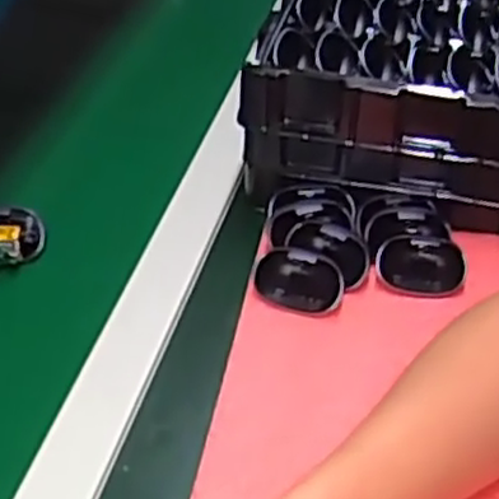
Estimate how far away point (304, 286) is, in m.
0.556
